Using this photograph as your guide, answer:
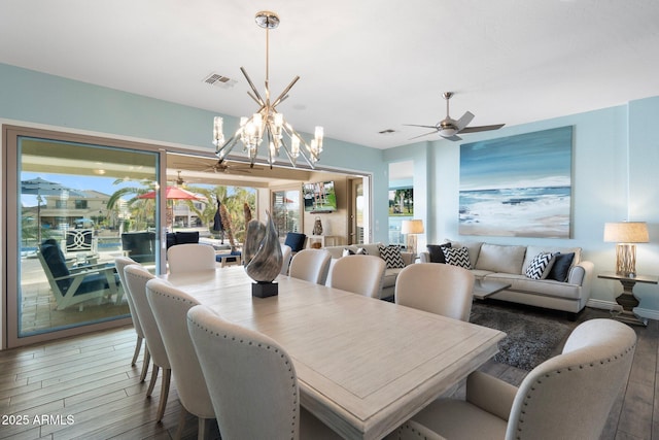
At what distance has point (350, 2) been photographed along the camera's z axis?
207 cm

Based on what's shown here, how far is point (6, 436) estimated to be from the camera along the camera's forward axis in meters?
1.79

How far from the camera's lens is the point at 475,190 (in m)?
5.32

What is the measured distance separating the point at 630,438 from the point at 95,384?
3.46 meters

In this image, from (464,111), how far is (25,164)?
16.5ft

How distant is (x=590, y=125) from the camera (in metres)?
4.29

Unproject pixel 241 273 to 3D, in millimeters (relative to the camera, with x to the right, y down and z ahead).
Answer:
(-799, 486, 2855)

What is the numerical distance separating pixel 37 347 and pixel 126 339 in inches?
29.4

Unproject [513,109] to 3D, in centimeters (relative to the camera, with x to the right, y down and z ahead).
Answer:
(244, -146, 418)

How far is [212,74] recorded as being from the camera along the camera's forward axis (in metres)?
3.11

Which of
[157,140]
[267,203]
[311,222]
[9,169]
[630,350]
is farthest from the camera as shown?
[267,203]

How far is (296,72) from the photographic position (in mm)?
3039

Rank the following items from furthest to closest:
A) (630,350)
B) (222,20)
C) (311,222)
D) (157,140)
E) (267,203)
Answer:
(267,203)
(311,222)
(157,140)
(222,20)
(630,350)

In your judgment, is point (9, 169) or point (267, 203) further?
point (267, 203)

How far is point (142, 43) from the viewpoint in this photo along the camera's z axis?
2551mm

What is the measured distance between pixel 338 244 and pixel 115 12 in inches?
247

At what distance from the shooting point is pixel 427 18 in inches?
88.3

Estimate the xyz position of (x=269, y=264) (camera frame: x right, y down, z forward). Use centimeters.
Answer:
(-38, 28, 200)

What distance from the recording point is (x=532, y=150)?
15.4 ft

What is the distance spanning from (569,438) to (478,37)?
8.88 ft

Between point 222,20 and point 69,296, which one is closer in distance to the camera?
point 222,20

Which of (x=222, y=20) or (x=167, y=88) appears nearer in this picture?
(x=222, y=20)

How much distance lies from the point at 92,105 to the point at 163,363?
300 centimetres
